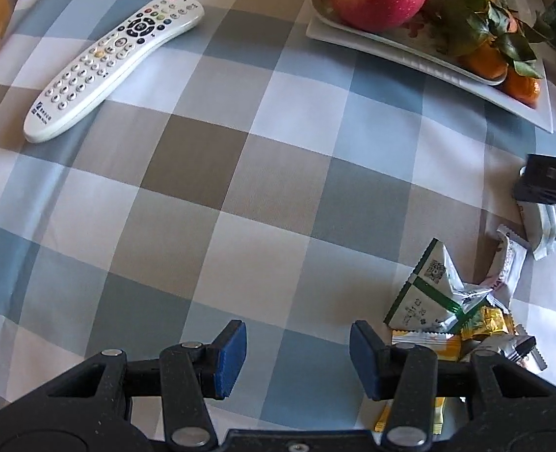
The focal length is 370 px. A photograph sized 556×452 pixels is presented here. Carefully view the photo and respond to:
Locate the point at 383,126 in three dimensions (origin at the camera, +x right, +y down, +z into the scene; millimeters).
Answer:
(82, -79, 272)

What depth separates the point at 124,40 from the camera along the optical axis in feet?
0.84

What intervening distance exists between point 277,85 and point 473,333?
0.24m

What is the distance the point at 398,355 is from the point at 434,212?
0.18 m

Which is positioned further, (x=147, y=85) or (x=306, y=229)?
(x=147, y=85)

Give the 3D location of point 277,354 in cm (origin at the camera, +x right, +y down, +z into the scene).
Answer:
(-0.1, 8.2, 22.4)

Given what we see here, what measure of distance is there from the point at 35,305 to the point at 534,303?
15.38 inches

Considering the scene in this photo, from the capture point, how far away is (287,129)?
0.874 ft

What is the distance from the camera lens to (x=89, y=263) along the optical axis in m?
0.23

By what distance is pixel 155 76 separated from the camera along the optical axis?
0.27m

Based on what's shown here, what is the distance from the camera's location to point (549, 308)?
241mm

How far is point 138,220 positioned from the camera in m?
0.24

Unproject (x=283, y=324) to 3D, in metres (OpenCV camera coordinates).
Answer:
(0.003, 0.063, 0.230)

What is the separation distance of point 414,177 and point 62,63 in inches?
12.98

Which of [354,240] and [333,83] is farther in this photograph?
[333,83]

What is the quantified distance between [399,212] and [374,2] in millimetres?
155

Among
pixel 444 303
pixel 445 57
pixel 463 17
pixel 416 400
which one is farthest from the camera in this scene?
pixel 445 57

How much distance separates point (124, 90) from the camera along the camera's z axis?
0.879 ft

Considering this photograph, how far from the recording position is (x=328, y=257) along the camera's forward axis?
243mm

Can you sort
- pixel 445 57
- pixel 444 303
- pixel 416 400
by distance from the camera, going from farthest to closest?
pixel 445 57 → pixel 444 303 → pixel 416 400

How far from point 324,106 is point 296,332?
0.17 m

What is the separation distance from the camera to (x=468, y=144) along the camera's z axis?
27.4 cm

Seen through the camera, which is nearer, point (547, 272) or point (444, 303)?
point (444, 303)
